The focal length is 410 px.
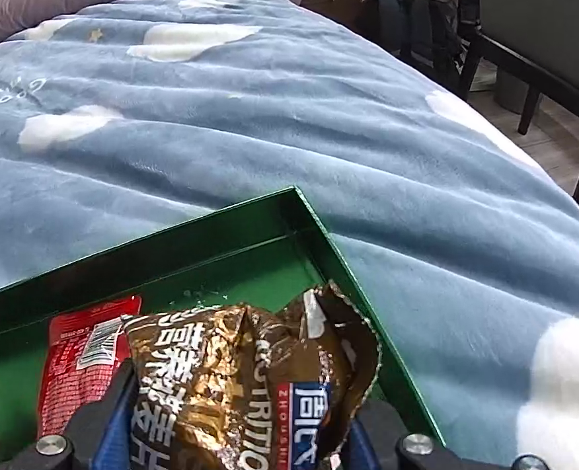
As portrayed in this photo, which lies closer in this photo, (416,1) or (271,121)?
(271,121)

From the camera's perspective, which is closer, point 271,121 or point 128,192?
point 128,192

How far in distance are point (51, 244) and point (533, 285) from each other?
29.2 cm

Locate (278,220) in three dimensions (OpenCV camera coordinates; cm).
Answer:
(-0.6, -0.8, 21.9)

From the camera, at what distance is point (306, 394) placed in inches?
3.61

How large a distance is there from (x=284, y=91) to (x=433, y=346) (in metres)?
0.253

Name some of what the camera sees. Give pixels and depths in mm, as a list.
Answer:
- brown crinkly bag (246, 426): 90 mm

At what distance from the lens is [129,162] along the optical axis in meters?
0.281

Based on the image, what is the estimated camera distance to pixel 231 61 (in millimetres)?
408

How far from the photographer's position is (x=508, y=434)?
143mm

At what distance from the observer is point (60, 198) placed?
0.259m

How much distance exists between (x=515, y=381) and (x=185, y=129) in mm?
271

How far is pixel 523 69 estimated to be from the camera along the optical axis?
0.672 m

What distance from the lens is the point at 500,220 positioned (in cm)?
22.0

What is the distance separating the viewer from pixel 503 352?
167 mm

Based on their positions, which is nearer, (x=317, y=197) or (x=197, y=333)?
(x=197, y=333)

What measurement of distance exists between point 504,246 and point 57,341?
252mm

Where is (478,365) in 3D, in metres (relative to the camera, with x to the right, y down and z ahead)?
(0.089, 0.057, 0.166)
